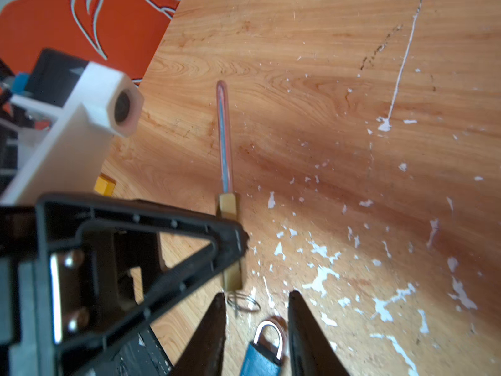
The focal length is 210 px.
the padlock forward distance from tips along the approach axis	4 centimetres.
finger alignment to the padlock	Right: 1 centimetre / down: 14 centimetres.
